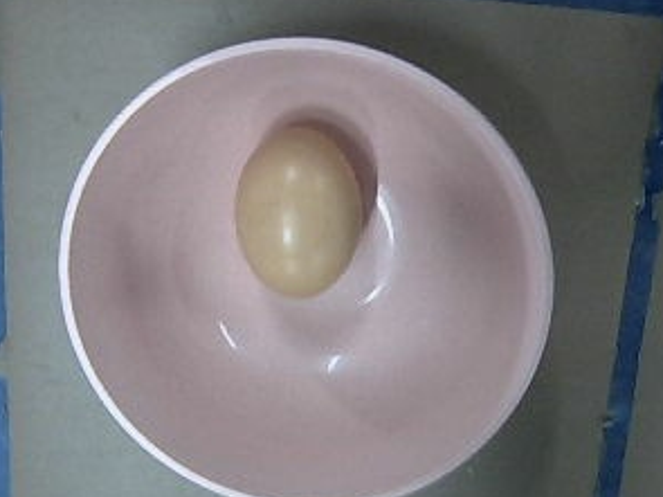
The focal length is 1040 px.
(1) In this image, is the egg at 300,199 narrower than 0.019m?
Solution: no
